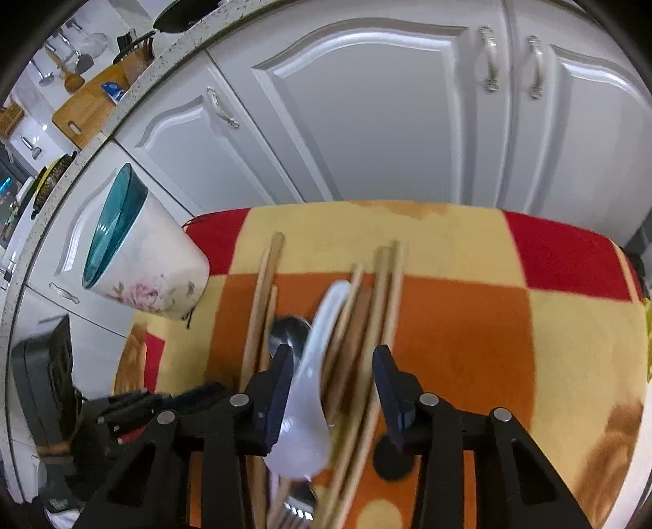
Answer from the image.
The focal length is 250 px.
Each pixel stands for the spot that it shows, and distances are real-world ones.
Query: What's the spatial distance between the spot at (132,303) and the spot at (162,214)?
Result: Straight line: 9.1 cm.
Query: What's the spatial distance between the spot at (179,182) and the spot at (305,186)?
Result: Straight line: 39.8 cm.
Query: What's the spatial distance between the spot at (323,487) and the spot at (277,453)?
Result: Straight line: 4.1 cm.
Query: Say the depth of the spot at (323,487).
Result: Approximately 12.8 cm.
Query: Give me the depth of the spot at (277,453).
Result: I'd say 12.9 cm.
